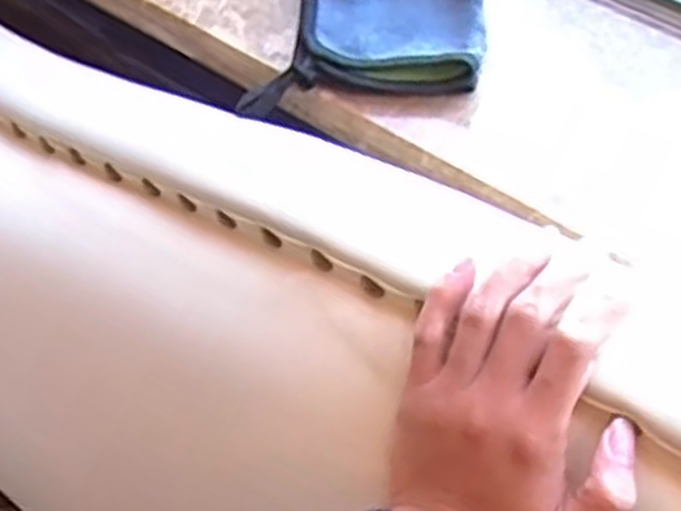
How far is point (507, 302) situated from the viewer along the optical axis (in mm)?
377

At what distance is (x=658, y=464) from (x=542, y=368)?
6.0cm

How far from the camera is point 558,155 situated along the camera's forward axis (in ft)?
1.588

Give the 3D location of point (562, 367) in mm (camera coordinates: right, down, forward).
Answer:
(88, 44, 362)

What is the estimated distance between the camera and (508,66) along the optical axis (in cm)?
51.2

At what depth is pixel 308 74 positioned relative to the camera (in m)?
0.508

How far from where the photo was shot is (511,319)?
1.228 ft

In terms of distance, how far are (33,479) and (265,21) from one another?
42.0cm

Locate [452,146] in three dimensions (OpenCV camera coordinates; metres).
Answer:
(0.061, -0.059, 0.489)

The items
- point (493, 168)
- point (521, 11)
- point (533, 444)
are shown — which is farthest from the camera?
point (521, 11)

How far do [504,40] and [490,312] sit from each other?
0.681 ft

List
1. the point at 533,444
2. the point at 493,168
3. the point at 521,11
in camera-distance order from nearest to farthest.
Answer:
the point at 533,444, the point at 493,168, the point at 521,11

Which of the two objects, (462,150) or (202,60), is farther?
(202,60)

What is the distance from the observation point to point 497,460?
1.216 feet

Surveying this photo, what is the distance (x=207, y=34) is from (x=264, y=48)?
40mm

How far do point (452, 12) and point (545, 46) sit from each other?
0.186 ft

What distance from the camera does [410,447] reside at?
1.324 ft

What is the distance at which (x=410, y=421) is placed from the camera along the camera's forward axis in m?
0.400

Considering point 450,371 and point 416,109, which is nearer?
point 450,371

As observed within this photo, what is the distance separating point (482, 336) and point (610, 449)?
6.6cm

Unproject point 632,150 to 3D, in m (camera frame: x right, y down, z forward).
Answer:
(0.155, -0.056, 0.481)

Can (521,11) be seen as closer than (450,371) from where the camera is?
No

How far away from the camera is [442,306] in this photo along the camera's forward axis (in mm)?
390
